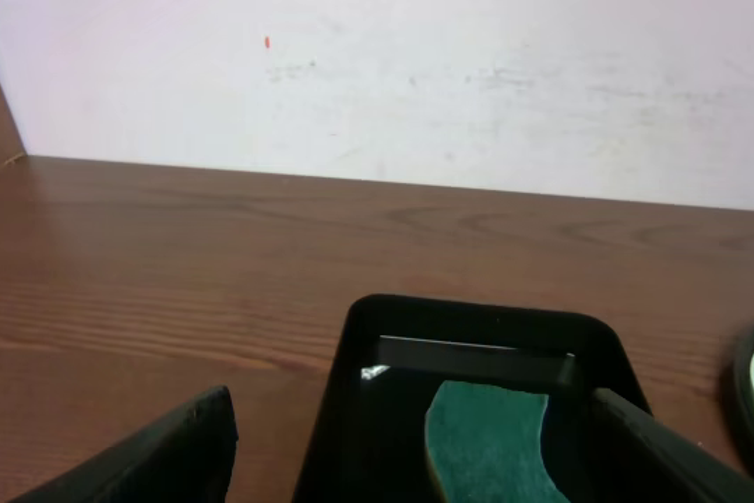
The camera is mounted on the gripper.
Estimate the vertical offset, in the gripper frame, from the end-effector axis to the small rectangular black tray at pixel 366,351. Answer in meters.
down by 0.133
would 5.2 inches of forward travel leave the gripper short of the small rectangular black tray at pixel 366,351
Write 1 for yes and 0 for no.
1
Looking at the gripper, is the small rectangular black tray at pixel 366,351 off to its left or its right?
left
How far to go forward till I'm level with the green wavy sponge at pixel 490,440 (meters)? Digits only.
0.102
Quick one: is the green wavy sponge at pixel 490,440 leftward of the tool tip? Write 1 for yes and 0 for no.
0
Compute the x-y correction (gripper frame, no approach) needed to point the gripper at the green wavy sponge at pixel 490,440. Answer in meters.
right by 0.044, down by 0.124
